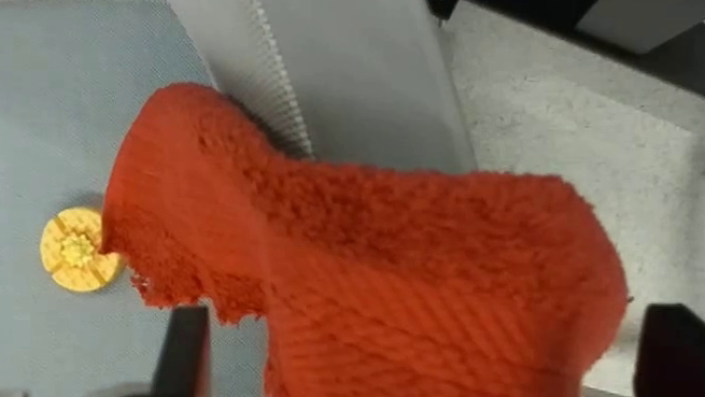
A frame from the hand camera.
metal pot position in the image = can't see any metal pot
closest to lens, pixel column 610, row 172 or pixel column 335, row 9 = pixel column 335, row 9
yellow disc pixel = column 73, row 241
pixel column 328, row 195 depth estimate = 18.2 centimetres
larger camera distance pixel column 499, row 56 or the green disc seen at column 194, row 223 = not visible
